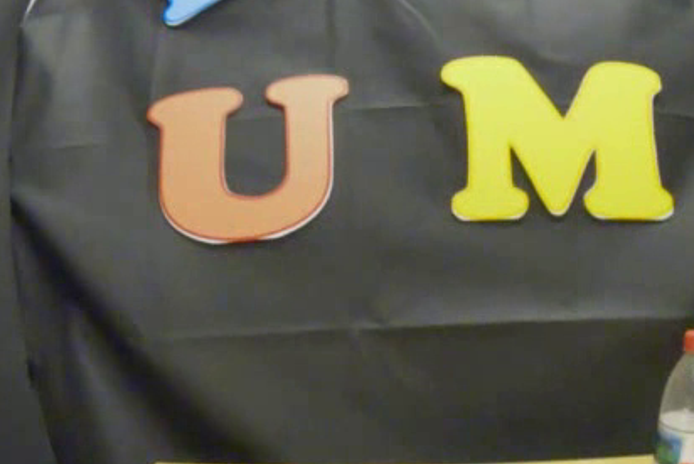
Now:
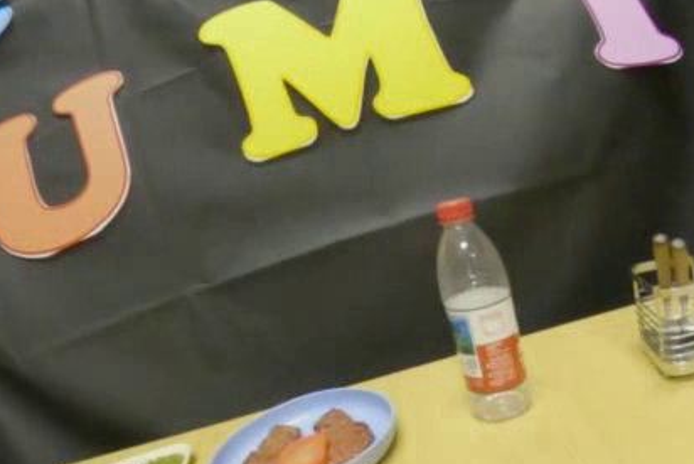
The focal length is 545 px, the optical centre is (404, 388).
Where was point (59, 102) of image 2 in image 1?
[274, 89]
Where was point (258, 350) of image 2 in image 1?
[407, 403]
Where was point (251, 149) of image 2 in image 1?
[460, 205]
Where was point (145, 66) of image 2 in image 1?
[374, 84]
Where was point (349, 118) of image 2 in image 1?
[560, 205]
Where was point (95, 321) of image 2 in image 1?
[245, 328]
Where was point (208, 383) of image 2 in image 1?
[343, 422]
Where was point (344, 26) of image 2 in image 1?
[579, 111]
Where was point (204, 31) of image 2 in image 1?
[447, 70]
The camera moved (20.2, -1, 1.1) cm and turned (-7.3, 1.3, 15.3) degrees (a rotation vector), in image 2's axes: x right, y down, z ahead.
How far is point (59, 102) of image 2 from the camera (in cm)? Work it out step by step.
In image 1: (274, 89)
Lens distortion: too large to triangulate
Depth by eye ≈ 62.5 cm
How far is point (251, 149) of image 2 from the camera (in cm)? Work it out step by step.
In image 1: (460, 205)
Lens distortion: too large to triangulate
Depth by eye ≈ 70.9 cm
